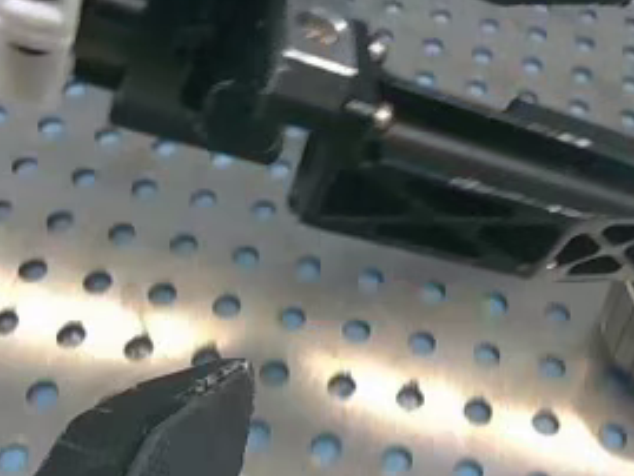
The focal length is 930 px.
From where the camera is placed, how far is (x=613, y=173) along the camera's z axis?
15.5 cm

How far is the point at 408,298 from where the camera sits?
0.830ft

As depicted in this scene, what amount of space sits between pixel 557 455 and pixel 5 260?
0.151 meters

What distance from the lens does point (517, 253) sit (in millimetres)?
164

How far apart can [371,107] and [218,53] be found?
0.99 inches

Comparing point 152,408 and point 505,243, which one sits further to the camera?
point 505,243

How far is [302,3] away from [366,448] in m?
0.128

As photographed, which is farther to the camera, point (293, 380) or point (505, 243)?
point (293, 380)

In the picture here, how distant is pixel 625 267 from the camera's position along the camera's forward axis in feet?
0.580

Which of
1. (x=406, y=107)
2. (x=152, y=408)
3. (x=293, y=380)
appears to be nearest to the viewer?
(x=152, y=408)

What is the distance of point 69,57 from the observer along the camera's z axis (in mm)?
137

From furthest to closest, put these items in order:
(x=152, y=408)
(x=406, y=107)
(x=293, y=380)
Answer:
(x=293, y=380), (x=406, y=107), (x=152, y=408)

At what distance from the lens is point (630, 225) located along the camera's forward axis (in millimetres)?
162

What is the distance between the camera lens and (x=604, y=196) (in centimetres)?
15.3

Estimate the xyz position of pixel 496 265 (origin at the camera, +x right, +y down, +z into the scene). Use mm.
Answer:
(33, 5, 168)

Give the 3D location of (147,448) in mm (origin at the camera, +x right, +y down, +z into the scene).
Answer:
(-13, 17, 76)

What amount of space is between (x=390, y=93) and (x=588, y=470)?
12.5 centimetres

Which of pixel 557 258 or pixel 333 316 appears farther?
pixel 333 316

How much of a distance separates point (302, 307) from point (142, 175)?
0.064m

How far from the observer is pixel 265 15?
132 millimetres

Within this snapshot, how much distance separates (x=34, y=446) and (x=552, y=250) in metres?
0.132

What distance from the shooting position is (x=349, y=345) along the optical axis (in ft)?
0.797

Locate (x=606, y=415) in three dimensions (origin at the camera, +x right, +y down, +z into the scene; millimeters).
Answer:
(74, 45, 229)
